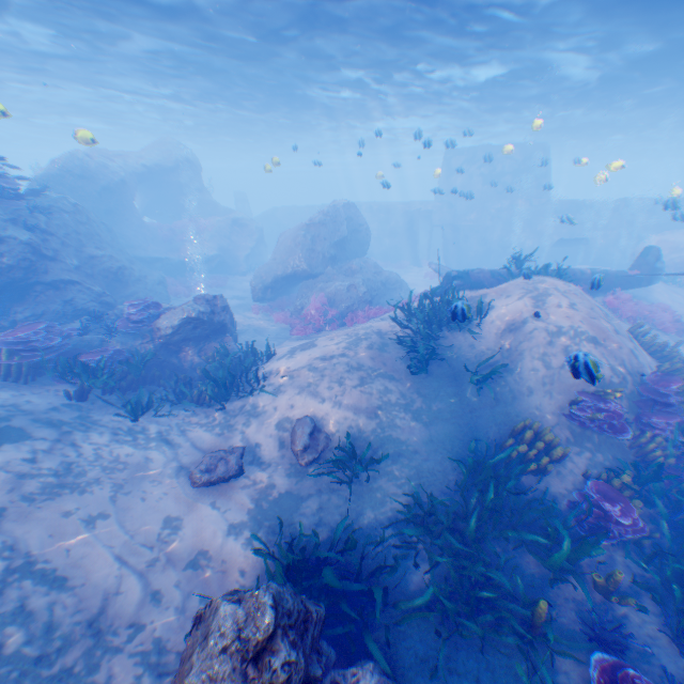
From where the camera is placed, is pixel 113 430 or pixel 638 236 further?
pixel 638 236

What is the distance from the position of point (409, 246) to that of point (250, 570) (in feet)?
104

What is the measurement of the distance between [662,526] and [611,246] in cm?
2953

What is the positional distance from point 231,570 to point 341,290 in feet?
41.5

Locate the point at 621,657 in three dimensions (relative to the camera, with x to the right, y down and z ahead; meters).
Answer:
(3.89, 4.39, 4.76)

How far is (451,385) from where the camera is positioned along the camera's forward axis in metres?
9.43

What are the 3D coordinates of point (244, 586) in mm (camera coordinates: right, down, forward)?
(-1601, 3997, 5598)

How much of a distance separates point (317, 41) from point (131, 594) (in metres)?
20.7

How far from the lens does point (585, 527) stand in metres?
6.48

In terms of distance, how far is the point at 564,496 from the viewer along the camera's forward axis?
7.21 m

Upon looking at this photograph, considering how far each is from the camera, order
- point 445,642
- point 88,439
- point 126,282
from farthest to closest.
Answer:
point 126,282, point 88,439, point 445,642

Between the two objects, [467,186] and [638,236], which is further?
[467,186]

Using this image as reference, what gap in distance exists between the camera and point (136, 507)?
20.6 ft

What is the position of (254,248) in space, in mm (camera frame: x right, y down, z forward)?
(-8043, -8635, 31578)

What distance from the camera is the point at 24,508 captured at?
18.1 feet

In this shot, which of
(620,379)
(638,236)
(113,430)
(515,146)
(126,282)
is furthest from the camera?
(515,146)

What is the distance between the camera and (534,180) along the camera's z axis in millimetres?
31062

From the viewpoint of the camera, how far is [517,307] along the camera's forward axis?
9.87 meters

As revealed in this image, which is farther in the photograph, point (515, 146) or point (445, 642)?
point (515, 146)

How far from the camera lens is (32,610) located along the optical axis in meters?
4.54

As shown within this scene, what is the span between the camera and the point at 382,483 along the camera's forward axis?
24.4 feet

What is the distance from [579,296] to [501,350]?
3.19m

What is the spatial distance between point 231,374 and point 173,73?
2103 centimetres
